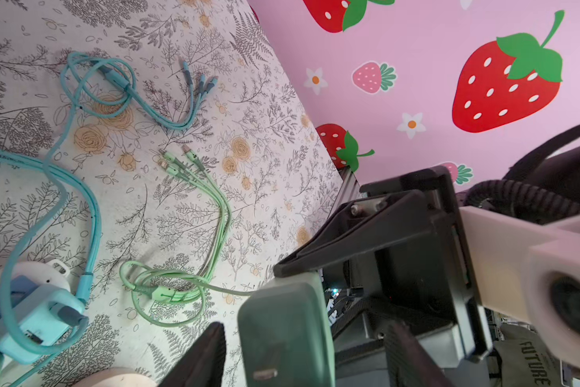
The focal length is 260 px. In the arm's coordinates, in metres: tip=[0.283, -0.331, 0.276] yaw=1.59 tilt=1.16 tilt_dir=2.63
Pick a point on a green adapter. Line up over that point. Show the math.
Green adapter: pixel (304, 355)
Where the gripper would land: (87, 329)
Offset right in the image: about -0.003 m
Offset up in the image: about -0.005 m
Image right, in the arm's axes = (cos(yaw), sin(yaw)) = (cos(1.59), sin(1.59)) = (-0.019, 1.000)
Image up, in the arm's axes = (-sin(yaw), cos(yaw)) = (-1.000, -0.019)
Move = offset right * image right + offset up * image up = -0.003 * (-0.019, 1.000) + (-0.005) * (-1.000, -0.019) = (0.005, -0.003) m
Target = tip + move = (0.283, -0.331) + (0.005, -0.003) = (0.288, -0.334) m
Distance to move = sqrt(0.005^2 + (-0.003)^2) = 0.006 m
Already lined up (within 0.02 m)? 0.006 < 0.02, so yes
